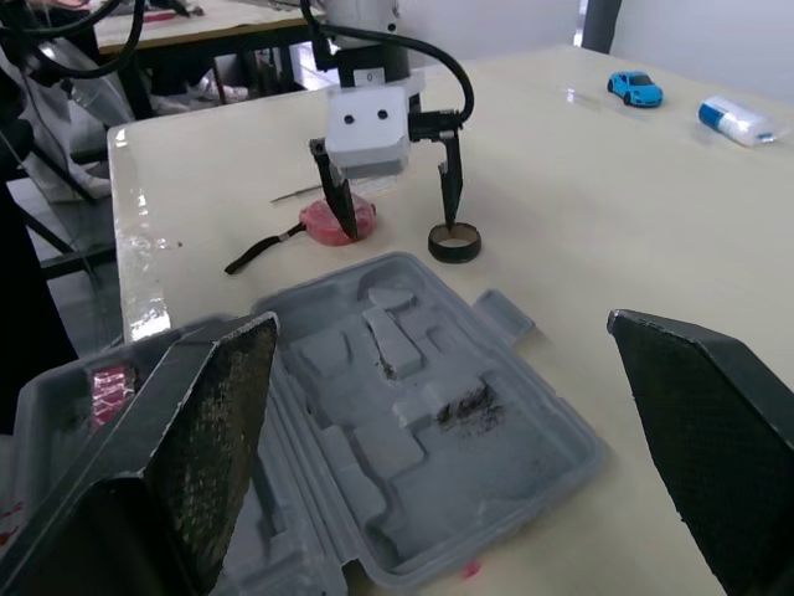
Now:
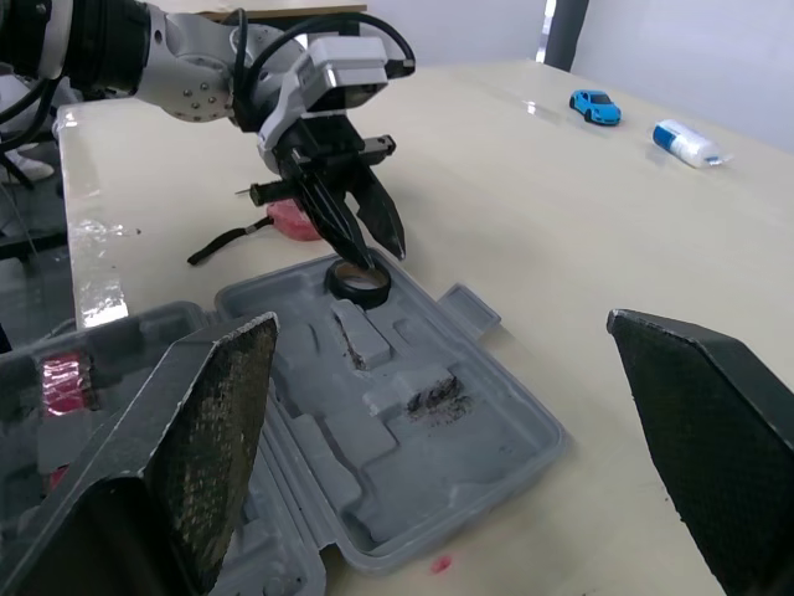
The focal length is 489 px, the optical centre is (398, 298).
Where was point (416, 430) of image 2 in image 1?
[446, 441]
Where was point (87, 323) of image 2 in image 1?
[134, 335]
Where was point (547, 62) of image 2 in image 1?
[585, 45]
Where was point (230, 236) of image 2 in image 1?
[264, 244]
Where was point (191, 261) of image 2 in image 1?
[228, 271]
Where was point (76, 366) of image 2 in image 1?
[122, 378]
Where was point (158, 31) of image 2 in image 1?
moved
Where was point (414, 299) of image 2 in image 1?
[447, 305]
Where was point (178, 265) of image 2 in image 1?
[216, 275]
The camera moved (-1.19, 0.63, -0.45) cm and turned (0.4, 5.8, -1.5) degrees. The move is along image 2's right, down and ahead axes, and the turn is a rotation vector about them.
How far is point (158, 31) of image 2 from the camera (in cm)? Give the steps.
Match in image 1: it moved, so can't triangulate
Depth ≈ 29.6 cm
